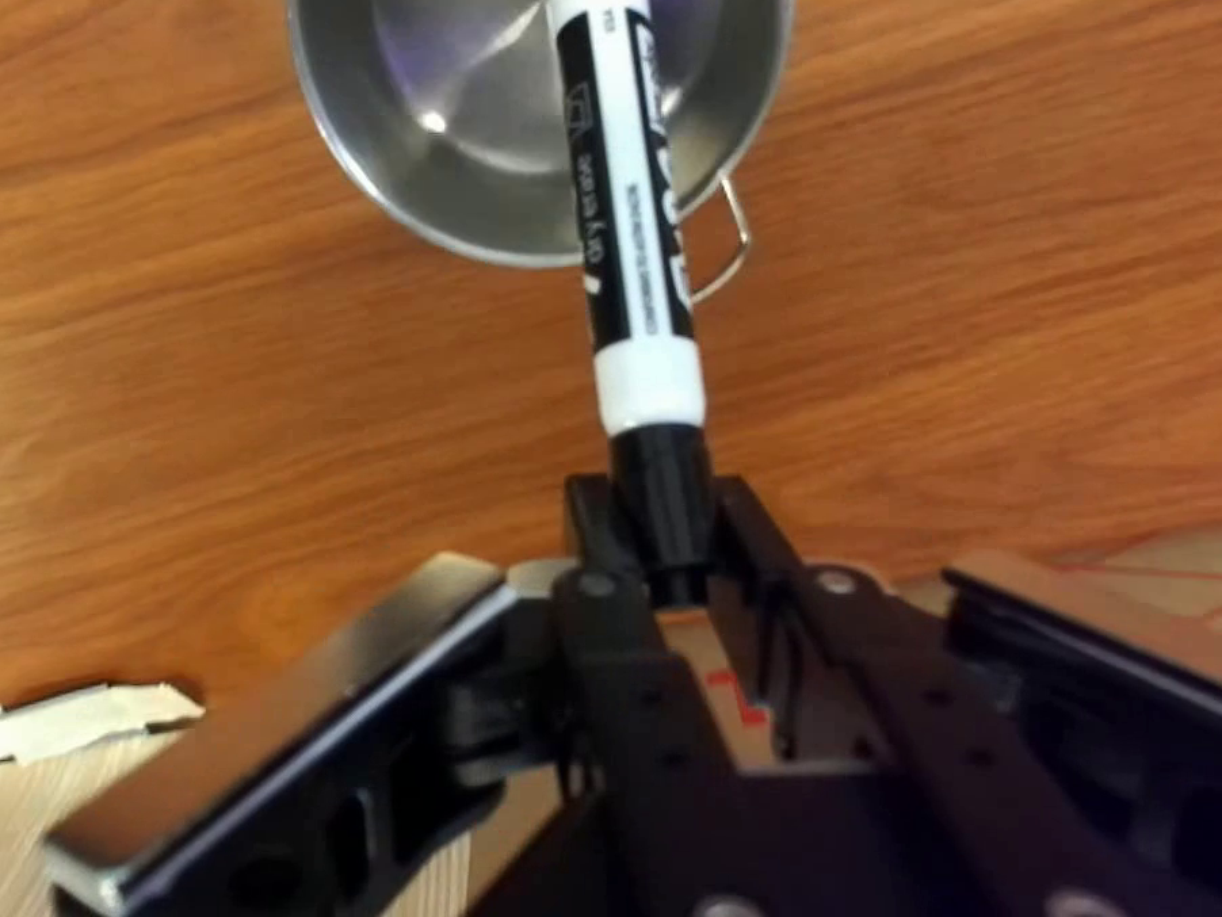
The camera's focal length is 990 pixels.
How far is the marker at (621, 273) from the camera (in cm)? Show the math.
True span: about 1.7 cm
Opposite edges: (582, 279), (684, 266)
Span in the image = sqrt((684 - 582)^2 + (279 - 266)^2) = 103 px
Depth = focal length * true span / span in the image = 990 * 1.7 / 103 = 16.3 cm
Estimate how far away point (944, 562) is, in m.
0.33
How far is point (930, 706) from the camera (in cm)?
9.9
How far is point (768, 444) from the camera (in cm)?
31.2
